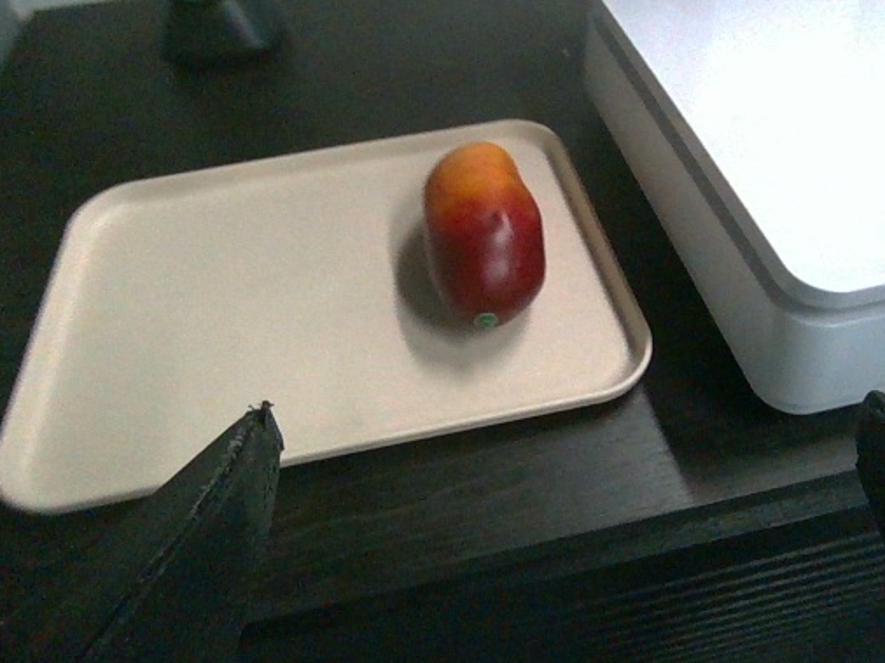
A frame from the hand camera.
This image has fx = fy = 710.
The width across the fruit works out to six centimetres.
